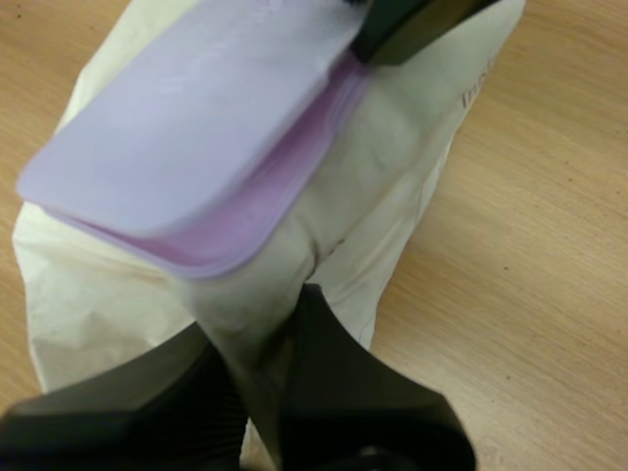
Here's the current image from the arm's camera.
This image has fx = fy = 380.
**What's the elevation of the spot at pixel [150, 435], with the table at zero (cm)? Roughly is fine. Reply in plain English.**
It's 8 cm up.

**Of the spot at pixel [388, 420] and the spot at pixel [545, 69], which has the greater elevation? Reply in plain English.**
It's the spot at pixel [388, 420].

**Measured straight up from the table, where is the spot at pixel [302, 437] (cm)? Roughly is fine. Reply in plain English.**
It's 8 cm up.

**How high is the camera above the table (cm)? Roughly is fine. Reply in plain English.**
The camera is at 14 cm.

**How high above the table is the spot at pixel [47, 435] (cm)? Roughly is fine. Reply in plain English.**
It's 9 cm up.

